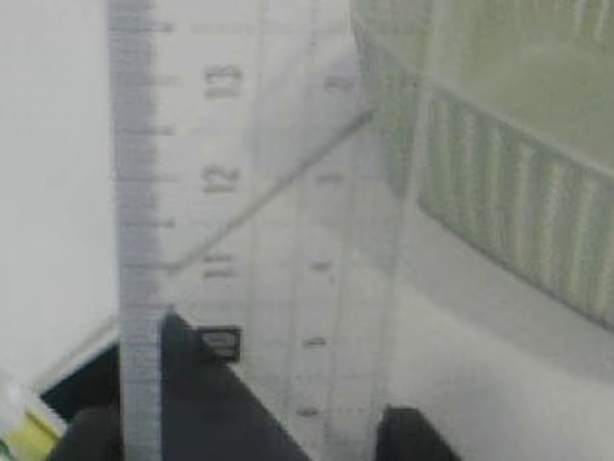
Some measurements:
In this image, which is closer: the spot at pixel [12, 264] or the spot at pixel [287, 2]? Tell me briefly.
It's the spot at pixel [287, 2].
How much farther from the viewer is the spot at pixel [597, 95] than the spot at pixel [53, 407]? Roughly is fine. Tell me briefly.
Roughly 194 millimetres.
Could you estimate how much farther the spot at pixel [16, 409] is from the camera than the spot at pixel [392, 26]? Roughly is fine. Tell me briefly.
140 millimetres, approximately.
